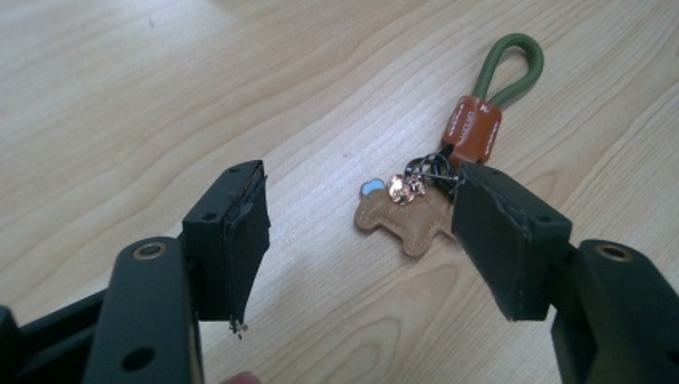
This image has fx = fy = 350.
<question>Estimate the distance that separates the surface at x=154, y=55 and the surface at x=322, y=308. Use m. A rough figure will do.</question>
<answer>About 0.17 metres.</answer>
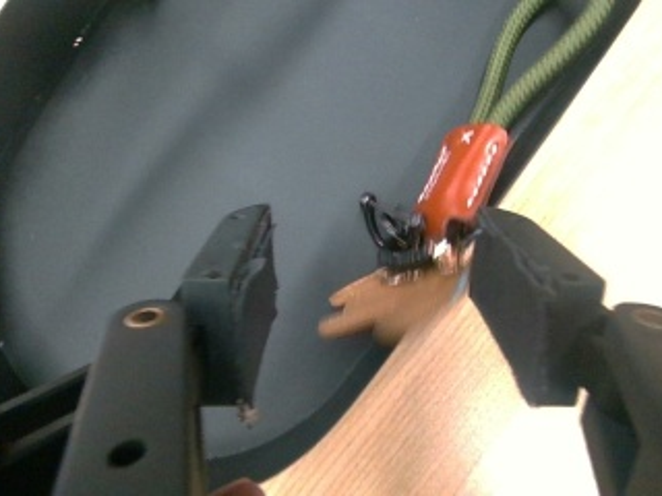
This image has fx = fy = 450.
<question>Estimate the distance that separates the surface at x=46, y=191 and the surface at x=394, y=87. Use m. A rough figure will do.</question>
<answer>About 0.13 metres.</answer>
